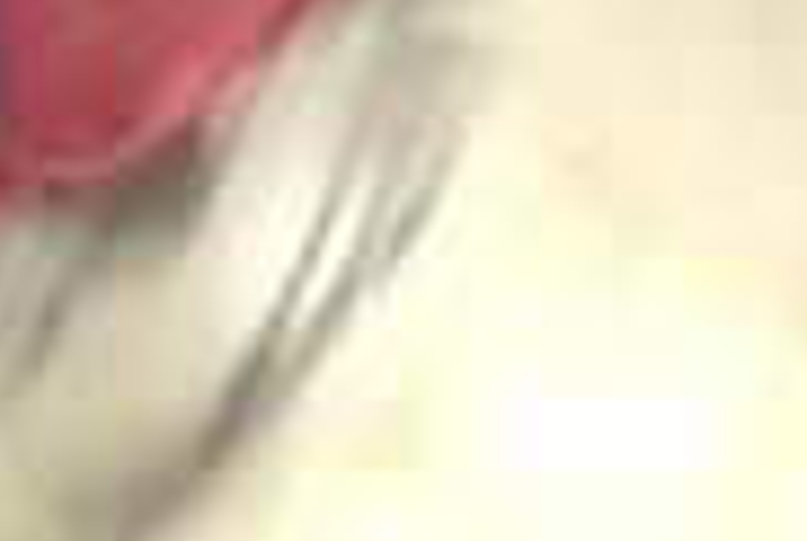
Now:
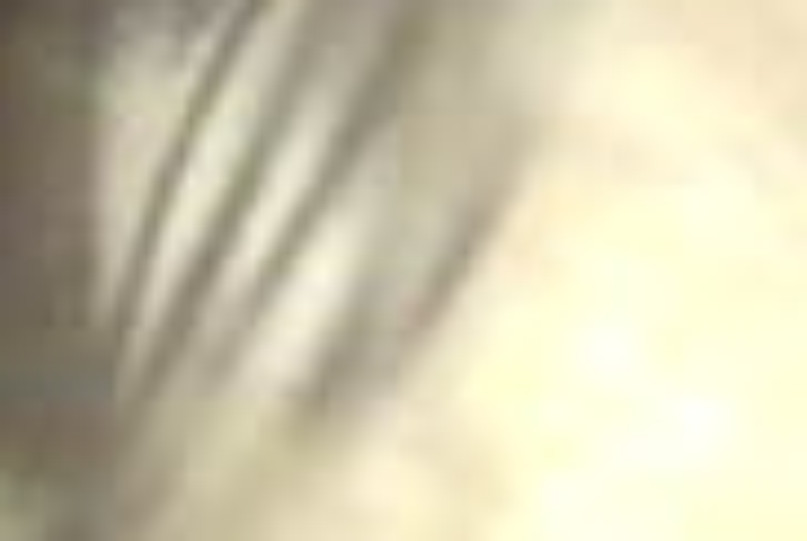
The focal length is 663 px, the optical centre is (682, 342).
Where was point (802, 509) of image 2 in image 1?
out of view
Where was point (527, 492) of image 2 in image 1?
[800, 123]
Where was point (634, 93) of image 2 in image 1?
out of view
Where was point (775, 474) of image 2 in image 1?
out of view
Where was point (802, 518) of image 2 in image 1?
out of view
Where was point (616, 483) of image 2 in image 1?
out of view
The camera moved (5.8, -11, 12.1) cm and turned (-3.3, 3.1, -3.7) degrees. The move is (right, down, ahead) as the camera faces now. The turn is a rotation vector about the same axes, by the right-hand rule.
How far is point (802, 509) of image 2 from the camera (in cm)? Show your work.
Same point in image 1: out of view, so can't triangulate
Estimated depth ≈ 13.7 cm
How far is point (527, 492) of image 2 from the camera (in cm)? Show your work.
Same point in image 1: (800, 123)
Lens distortion: small
With the camera's turn undone = (800, 123) rotated by (3.3, -3.1, 3.7) degrees = (781, 89)
Disparity in y = 89 - 492 = -403 px
Pixels from centre = 89 - 342 = -253 px
Depth = (focal length × move down - pixels from centre × move ahead) / disparity = (663 × (-11) - (-253) × 12.1) / (-403) = (-7293 - (-3061.3)) / (-403) = -4231.7 / (-403) = 10.5 cm
